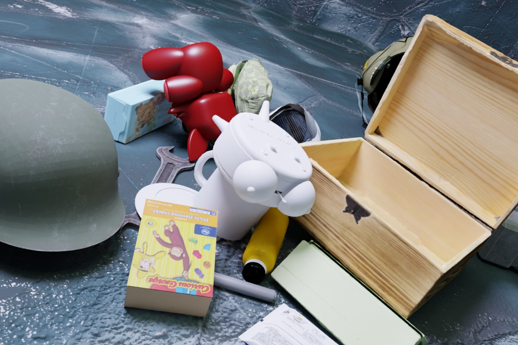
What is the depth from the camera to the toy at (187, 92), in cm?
85.2
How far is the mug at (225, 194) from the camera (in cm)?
67.2
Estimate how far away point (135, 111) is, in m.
0.84
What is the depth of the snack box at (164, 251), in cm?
55.4
